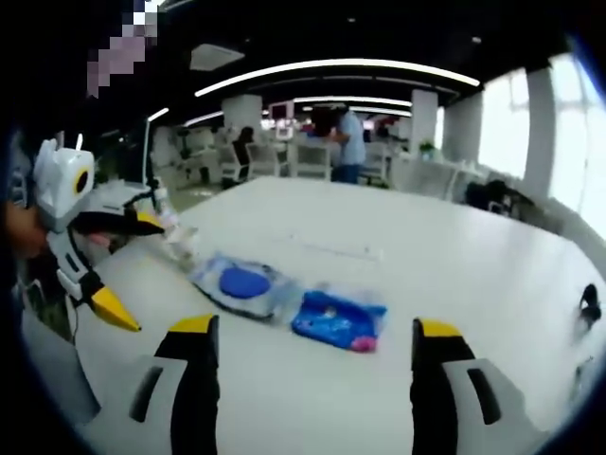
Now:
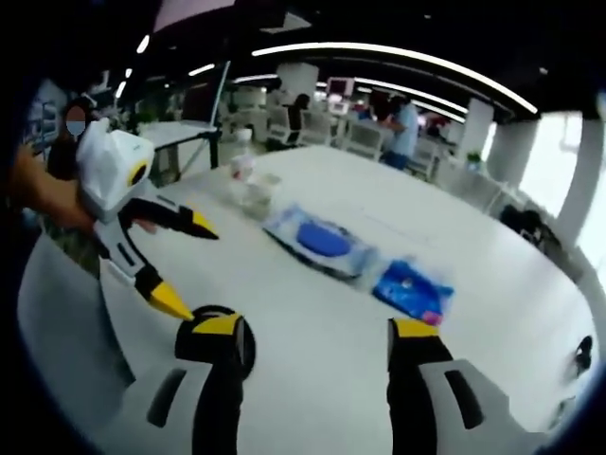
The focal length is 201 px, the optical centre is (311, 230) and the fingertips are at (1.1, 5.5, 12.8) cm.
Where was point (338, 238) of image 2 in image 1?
[259, 277]
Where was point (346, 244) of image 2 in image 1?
[266, 282]
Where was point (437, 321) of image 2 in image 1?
[371, 346]
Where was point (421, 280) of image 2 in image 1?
[345, 305]
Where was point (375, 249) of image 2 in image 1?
[295, 281]
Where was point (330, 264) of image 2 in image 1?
[246, 308]
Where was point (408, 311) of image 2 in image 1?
[334, 341]
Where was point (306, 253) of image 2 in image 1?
[223, 300]
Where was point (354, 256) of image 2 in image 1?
[272, 293]
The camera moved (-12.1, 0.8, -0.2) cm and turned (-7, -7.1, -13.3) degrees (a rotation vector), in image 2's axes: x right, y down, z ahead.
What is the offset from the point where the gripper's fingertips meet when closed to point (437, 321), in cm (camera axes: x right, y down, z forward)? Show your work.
Same point in image 1: (371, 346)
Lens distortion: too large to triangulate
Estimated depth ~ 24.5 cm
Right of the camera ~ 19.7 cm
Down from the camera ~ 14.2 cm
Offset = (right, down, depth) - fingertips = (19.7, 14.2, 24.5) - (1.1, 5.5, 12.8) = (18.6, 8.7, 11.7) cm
Between the fingers? no
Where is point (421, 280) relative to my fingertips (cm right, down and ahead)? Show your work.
Same point in image 1: (345, 305)
Lens distortion: too large to triangulate
Estimated depth ~ 29.2 cm
Right of the camera ~ 18.3 cm
Down from the camera ~ 8.2 cm
Offset = (right, down, depth) - fingertips = (18.3, 8.2, 29.2) - (1.1, 5.5, 12.8) = (17.2, 2.7, 16.4) cm
Between the fingers? no
